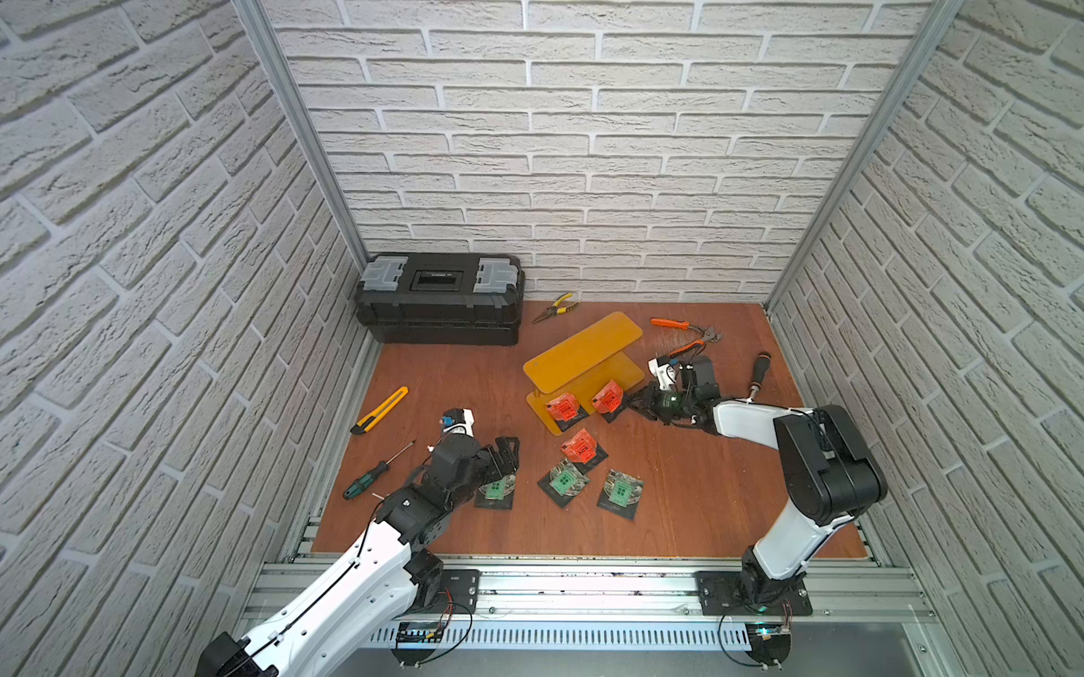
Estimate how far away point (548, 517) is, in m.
0.843
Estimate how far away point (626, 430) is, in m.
0.973
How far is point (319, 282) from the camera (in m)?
0.950
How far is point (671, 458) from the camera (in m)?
0.928
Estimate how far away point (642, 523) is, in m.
0.842
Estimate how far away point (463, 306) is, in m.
0.997
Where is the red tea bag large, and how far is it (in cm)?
(564, 409), 98.8 cm
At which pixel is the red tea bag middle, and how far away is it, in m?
(581, 450), 0.933 m
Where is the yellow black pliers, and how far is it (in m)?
(555, 309), 1.204 m
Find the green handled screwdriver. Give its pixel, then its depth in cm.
(362, 480), 86.5 cm
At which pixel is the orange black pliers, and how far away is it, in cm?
(709, 334), 114.8 cm
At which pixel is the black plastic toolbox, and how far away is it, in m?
(402, 299), 1.000 m
